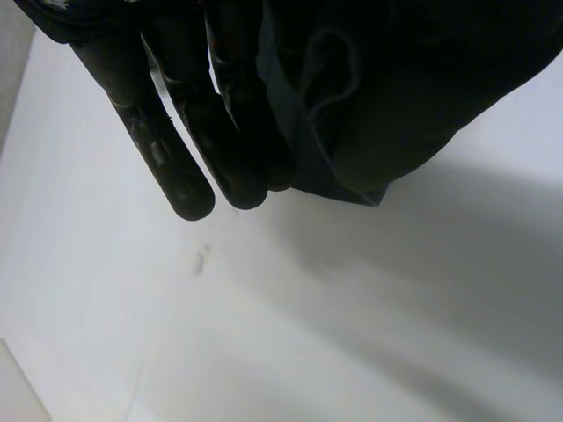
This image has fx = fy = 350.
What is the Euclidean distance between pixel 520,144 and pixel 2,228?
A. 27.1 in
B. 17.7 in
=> A. 27.1 in
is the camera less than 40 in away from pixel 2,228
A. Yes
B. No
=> A. Yes
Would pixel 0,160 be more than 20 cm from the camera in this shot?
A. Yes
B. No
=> A. Yes
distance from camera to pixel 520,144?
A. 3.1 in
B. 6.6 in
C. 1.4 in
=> B. 6.6 in
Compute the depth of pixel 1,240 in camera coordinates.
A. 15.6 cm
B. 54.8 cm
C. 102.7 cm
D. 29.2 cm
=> B. 54.8 cm
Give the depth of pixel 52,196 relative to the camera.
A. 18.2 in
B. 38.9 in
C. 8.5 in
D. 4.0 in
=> A. 18.2 in
